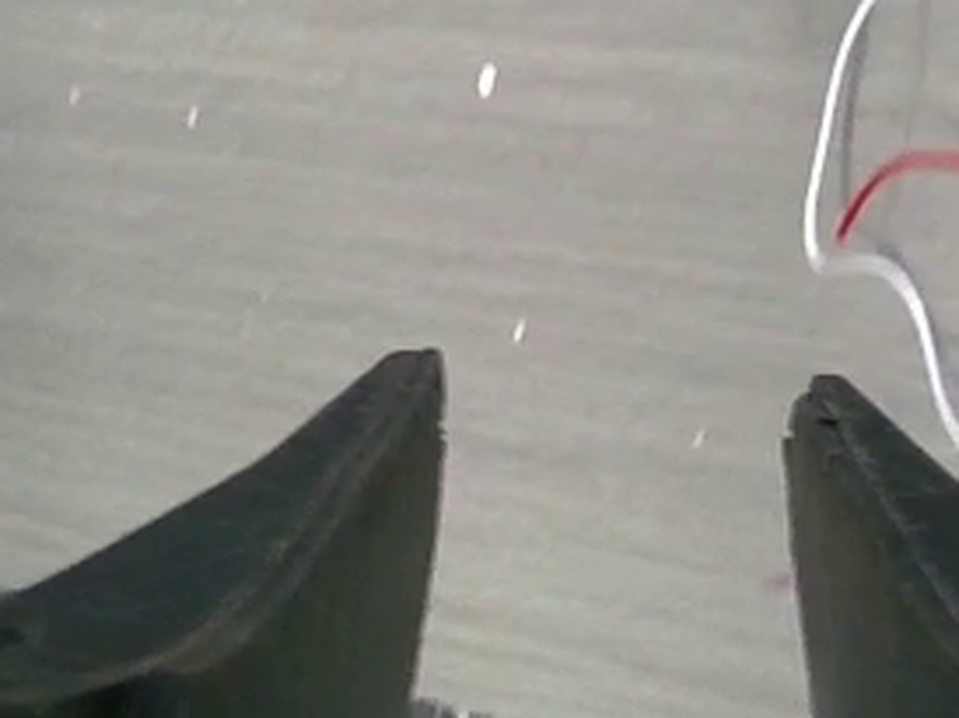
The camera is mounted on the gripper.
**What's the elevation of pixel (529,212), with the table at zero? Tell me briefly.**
Measured up from the table, pixel (529,212) is at 0.000 m.

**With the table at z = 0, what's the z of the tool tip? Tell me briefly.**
The fingertips are 0.143 m off the table.

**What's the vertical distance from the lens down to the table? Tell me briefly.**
The lens's height over the table is 0.263 m.

